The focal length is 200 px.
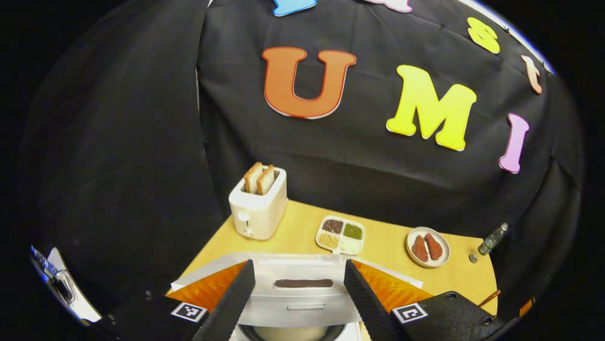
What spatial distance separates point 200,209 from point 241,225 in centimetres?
41.3

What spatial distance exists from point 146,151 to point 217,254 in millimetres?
446

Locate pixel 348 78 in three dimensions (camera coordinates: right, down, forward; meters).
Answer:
(0.143, -0.337, 0.539)

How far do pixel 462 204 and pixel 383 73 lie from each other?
27.05 inches

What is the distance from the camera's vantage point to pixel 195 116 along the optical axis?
61.4cm

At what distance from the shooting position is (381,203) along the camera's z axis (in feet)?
2.350

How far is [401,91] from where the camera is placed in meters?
0.523

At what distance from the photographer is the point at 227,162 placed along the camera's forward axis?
2.525ft

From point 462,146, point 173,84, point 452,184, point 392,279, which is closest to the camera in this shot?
point 392,279

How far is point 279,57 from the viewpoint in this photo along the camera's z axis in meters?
0.536

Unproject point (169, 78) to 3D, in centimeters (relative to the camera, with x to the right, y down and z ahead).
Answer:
(-44.1, -36.2, 45.2)

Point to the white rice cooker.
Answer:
(293, 327)

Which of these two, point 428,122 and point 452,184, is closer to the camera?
point 428,122

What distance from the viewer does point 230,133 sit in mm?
703

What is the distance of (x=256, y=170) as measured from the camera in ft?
1.772

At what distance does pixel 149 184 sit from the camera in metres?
0.521

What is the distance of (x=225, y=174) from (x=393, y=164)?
684mm
